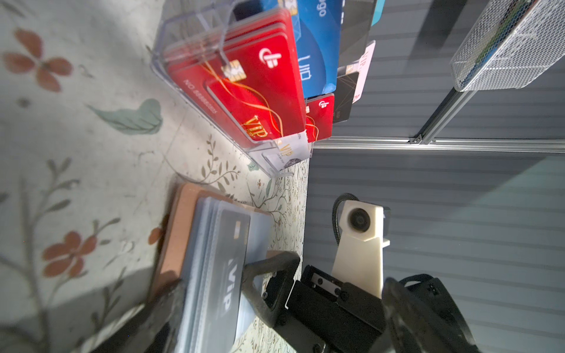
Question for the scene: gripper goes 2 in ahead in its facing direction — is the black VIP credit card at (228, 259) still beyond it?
no

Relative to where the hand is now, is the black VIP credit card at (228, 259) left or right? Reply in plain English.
I'd say left.

